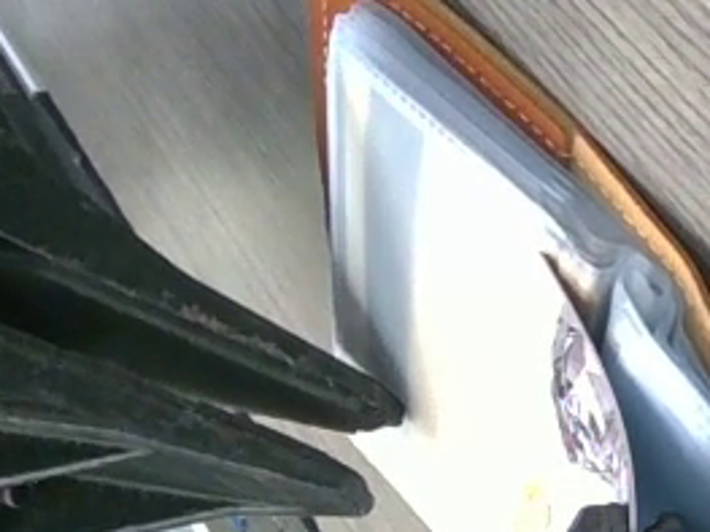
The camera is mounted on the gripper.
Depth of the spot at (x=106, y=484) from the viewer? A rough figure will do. 229 mm
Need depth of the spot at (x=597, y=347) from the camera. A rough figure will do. 146 mm
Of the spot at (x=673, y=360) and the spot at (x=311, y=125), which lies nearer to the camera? The spot at (x=673, y=360)
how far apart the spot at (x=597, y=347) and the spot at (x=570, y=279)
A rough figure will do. 9 mm
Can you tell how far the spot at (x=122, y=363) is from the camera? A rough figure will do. 215 mm
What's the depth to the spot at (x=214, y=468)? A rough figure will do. 205 mm
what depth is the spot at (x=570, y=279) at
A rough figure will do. 148 mm
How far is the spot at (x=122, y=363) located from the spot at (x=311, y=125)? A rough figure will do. 60 mm
